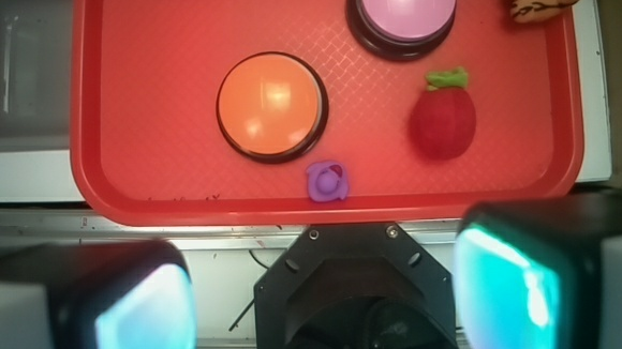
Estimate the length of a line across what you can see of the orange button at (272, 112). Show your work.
Physical span ≈ 8.4 cm
Edges: (272, 51), (272, 163)
Span in pixels = 163 - 51 = 112 px
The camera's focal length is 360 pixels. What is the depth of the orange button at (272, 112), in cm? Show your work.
Distance from the camera = focal length · physical span / span in pixels = 360 · 8.4 / 112 = 27.0 cm
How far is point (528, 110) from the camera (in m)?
0.295
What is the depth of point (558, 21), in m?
0.286
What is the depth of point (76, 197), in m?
0.287
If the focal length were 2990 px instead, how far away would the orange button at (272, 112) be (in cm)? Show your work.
Distance from the camera = focal length · physical span / span in pixels = 2990 · 8.4 / 112 = 224.2 cm
